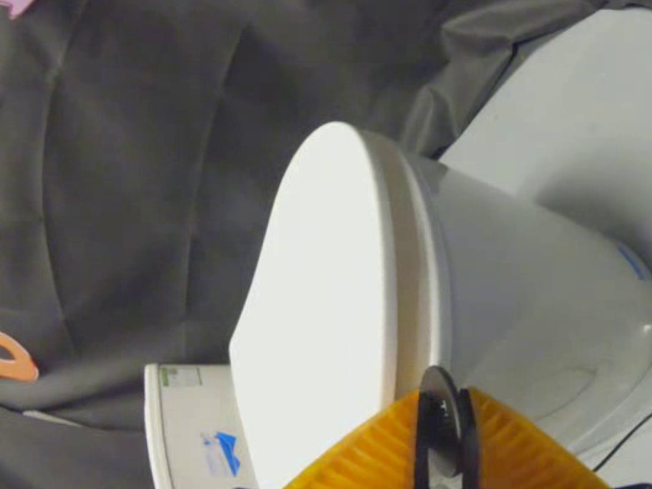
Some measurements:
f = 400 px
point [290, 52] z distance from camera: 75 centimetres
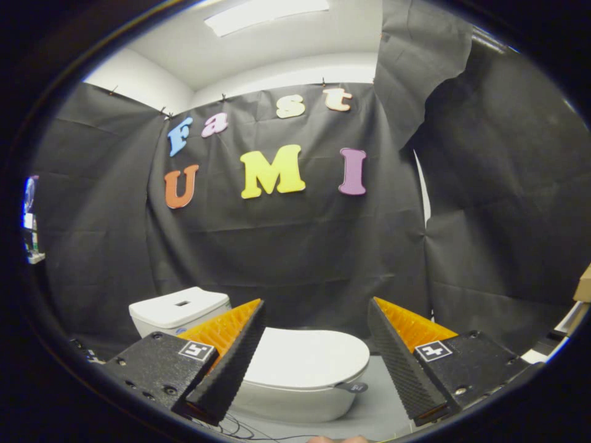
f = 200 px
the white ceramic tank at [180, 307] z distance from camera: 49 centimetres
